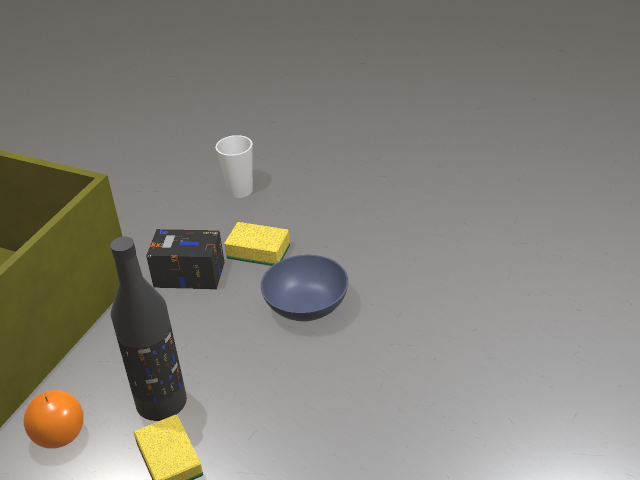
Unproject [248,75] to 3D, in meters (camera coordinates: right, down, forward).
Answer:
(-0.164, -0.378, 2.166)

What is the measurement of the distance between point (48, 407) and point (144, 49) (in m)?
1.219

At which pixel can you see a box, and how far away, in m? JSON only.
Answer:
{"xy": [186, 259], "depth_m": 1.553}

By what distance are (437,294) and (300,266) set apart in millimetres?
232

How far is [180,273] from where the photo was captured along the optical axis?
1574mm

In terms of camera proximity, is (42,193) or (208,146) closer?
(42,193)

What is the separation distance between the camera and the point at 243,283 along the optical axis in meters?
1.597

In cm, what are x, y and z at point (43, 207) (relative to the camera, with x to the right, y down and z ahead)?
(-46.5, -5.5, 158.5)

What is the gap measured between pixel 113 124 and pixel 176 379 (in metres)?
0.854

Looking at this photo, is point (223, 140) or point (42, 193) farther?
point (223, 140)

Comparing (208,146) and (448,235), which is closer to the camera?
(448,235)

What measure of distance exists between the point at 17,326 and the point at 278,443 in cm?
41.4

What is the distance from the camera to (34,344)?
55.50 inches

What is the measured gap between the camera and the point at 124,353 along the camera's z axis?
1297 mm

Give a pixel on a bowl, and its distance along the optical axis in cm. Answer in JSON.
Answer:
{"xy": [304, 287], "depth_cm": 157.1}

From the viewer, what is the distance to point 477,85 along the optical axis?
6.776 feet

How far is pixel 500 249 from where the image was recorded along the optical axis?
5.329ft

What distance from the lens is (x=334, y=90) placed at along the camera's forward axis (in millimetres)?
2087

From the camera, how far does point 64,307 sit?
57.40 inches
